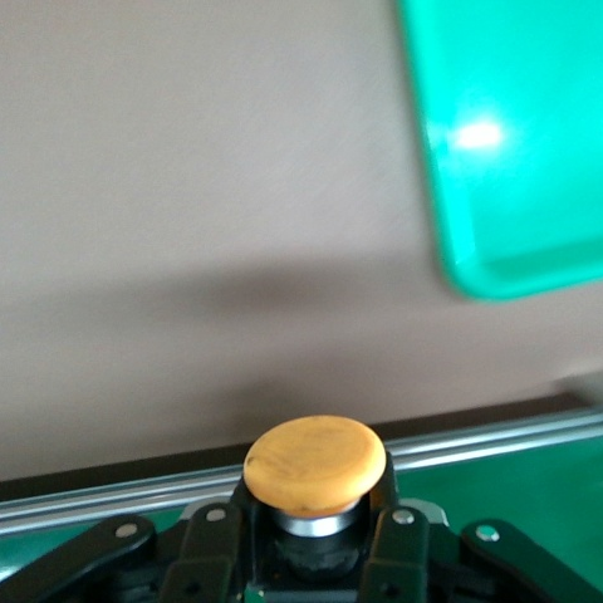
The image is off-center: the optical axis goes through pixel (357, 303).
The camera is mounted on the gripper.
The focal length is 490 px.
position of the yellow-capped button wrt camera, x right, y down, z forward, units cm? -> -1.2, 4.2, 12.5
